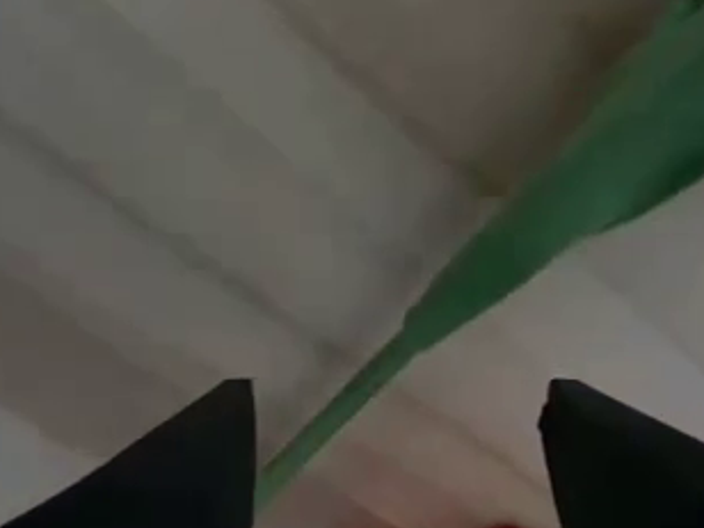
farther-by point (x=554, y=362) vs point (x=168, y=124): 0.022m.
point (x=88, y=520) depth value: 0.062m.
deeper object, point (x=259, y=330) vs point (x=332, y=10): Point (x=259, y=330).
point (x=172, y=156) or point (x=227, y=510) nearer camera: Point (x=227, y=510).
